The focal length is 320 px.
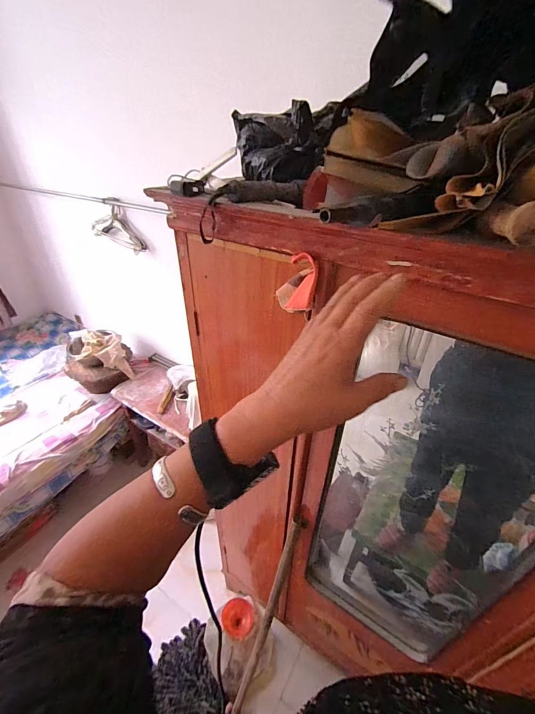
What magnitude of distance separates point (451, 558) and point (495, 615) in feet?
2.061

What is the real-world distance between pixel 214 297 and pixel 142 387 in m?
1.417

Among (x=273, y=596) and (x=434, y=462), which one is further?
(x=434, y=462)

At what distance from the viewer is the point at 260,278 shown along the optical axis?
0.604 m

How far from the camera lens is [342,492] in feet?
6.226

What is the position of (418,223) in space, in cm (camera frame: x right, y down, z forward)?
(19.0, -16.9, 40.7)

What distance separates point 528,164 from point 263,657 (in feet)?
6.251

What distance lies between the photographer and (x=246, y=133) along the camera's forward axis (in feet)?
2.325

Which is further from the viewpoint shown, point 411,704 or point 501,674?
point 501,674

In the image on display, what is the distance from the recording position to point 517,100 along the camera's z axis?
33.4 centimetres

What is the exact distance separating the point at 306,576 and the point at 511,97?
4.221 feet

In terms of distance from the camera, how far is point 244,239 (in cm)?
57.6

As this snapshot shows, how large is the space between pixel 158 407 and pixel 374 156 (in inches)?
66.12

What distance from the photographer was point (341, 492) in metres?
1.898

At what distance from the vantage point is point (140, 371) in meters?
2.023

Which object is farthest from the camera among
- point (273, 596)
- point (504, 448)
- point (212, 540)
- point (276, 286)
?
point (212, 540)

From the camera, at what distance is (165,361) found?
7.382ft

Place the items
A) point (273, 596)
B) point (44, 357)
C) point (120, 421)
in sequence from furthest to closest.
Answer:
1. point (44, 357)
2. point (120, 421)
3. point (273, 596)

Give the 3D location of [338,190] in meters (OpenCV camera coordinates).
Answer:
(0.104, -0.245, 0.473)

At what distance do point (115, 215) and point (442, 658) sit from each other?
2231mm

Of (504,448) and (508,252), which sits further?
(504,448)

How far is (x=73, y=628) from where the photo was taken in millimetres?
218

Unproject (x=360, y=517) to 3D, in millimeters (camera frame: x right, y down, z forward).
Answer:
(464, 800, 1605)
